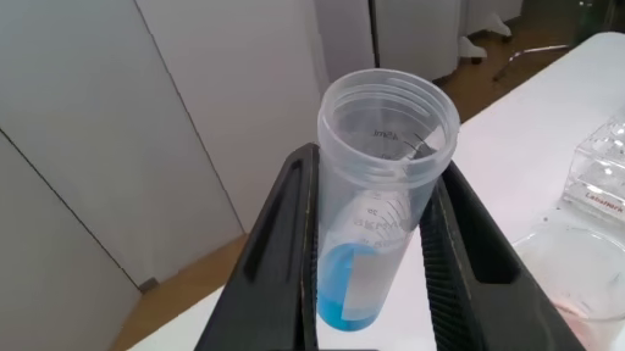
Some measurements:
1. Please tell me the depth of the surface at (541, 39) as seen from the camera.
2.071 meters
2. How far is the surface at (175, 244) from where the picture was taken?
1.335 meters
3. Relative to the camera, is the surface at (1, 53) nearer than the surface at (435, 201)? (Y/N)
N
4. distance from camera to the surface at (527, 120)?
0.547 meters
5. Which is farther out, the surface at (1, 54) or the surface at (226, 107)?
the surface at (226, 107)
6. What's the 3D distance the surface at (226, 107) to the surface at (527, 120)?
0.785 meters
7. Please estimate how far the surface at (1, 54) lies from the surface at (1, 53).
0.003 meters
